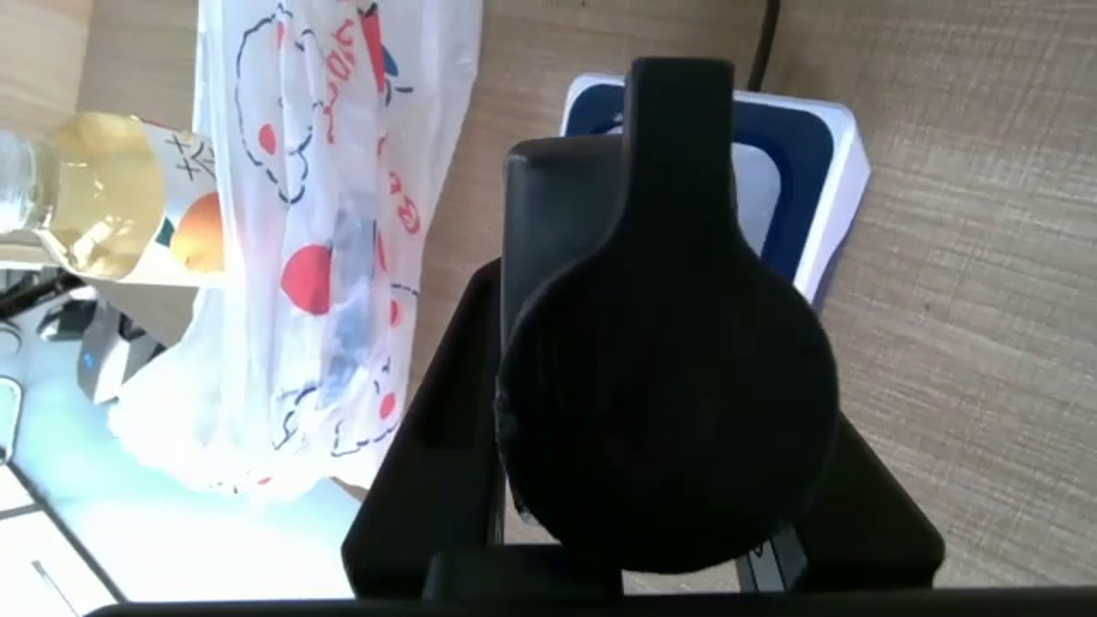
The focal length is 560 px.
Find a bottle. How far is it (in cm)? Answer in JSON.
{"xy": [108, 187], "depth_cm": 21.6}
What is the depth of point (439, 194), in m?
0.29
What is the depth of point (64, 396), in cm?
213.1
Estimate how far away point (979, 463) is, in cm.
16.9
